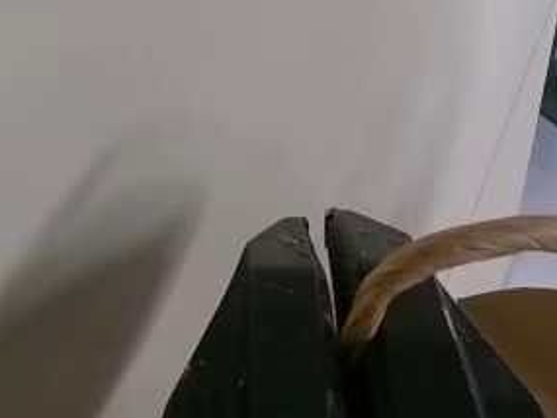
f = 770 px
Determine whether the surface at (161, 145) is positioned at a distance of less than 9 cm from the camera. no
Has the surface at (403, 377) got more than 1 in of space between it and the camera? yes
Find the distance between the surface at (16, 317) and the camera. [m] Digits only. 0.092
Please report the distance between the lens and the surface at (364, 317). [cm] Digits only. 7.2
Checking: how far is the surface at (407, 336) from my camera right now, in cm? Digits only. 7.0
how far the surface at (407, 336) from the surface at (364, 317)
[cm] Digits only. 0.4
